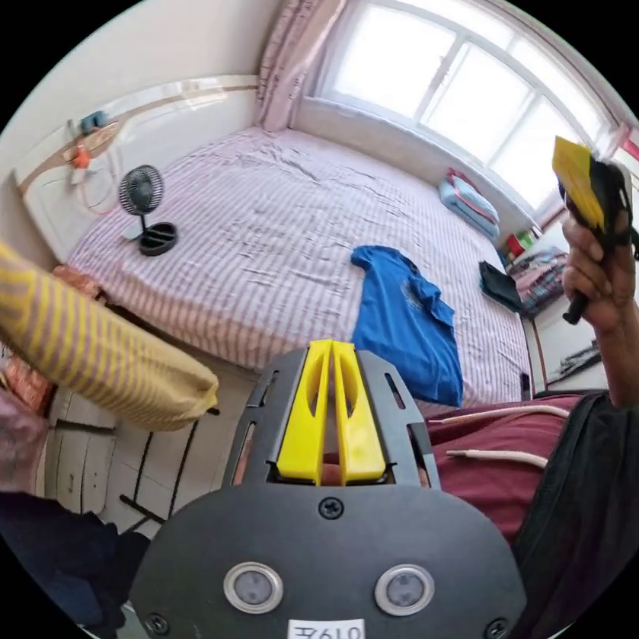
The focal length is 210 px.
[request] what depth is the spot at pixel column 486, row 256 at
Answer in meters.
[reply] 1.94
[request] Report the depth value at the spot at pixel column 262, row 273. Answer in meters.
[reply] 1.10
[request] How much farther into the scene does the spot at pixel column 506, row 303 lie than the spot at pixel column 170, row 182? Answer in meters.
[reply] 0.25
